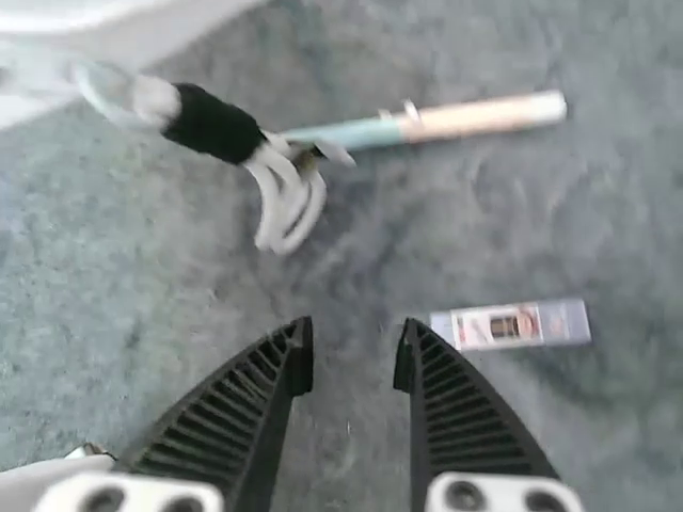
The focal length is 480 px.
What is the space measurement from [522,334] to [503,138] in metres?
0.087

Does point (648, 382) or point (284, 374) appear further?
point (648, 382)

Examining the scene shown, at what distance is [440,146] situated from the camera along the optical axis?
0.225m

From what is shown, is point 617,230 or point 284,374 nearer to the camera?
point 284,374

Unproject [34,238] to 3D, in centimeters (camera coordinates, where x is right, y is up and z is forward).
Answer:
(-18.5, 1.1, 28.2)

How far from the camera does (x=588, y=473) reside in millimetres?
188

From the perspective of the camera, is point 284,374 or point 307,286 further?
point 307,286

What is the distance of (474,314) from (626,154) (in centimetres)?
9.2

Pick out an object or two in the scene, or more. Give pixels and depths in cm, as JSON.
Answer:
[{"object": "small flat case", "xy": [511, 325], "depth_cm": 20.3}]

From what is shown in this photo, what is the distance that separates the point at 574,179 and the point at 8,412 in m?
0.326

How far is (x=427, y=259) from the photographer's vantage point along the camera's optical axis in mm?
218

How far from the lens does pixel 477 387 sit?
0.104 m

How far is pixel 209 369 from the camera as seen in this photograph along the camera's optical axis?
243 millimetres

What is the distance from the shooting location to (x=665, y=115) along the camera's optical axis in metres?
0.200

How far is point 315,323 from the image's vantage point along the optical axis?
0.230 meters

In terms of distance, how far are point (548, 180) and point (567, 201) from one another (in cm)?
1.2

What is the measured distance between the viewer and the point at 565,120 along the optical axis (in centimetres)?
21.0

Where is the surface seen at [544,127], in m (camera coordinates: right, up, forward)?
(0.085, 0.057, 0.212)
